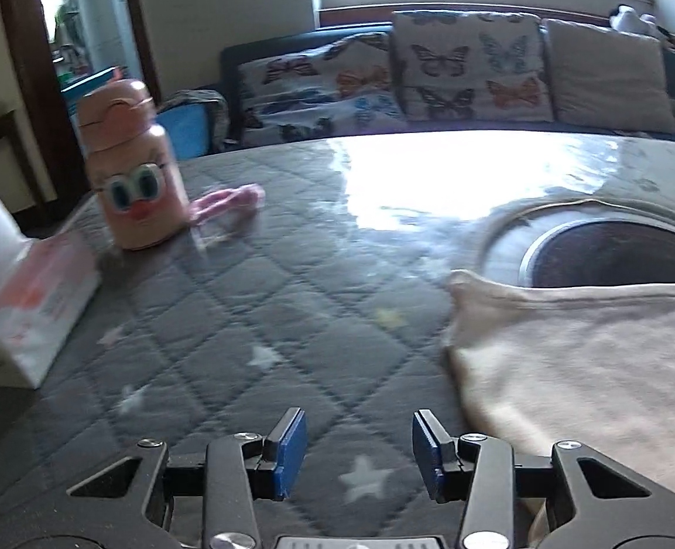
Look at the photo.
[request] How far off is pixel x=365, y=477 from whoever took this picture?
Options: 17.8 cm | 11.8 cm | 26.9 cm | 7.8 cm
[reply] 17.8 cm
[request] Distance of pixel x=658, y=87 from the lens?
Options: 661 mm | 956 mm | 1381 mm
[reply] 1381 mm
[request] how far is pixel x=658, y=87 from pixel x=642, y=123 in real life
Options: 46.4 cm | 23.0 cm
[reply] 23.0 cm
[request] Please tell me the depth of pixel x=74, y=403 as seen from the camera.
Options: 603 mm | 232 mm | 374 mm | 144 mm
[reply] 232 mm
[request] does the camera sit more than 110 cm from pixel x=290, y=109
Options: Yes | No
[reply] Yes
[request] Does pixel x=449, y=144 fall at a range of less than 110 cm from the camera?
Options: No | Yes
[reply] Yes
